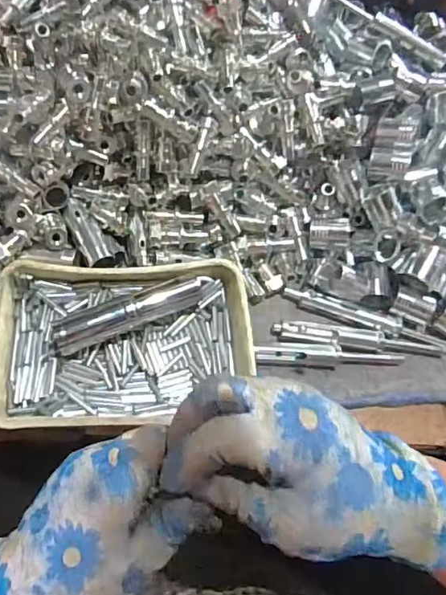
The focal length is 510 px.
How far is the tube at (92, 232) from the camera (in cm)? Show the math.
Edge pixels: (70, 197), (102, 266)
True size ≈ 6.6 cm
Apparent size = √((102 − 70)² + (266 − 197)²) = 76 px
Distance from the camera = focal length × true size ÷ apparent size = 510 × 6.6 ÷ 76 = 44.3 cm
